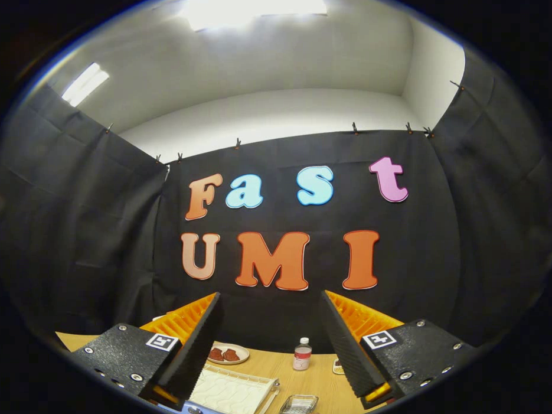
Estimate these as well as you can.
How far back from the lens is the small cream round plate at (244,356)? 53.6 centimeters
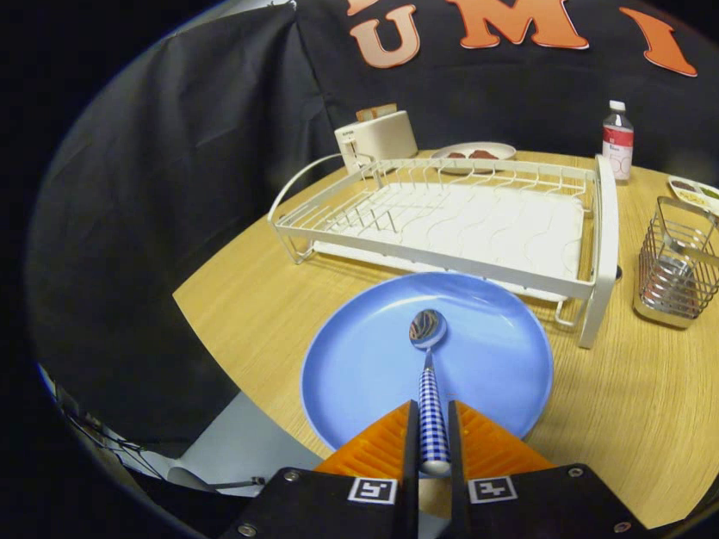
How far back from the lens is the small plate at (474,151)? 56.1 centimeters
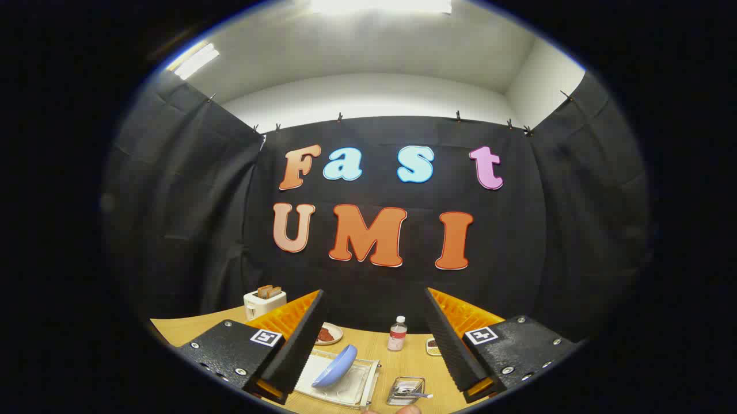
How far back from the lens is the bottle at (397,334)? 49.8 centimeters
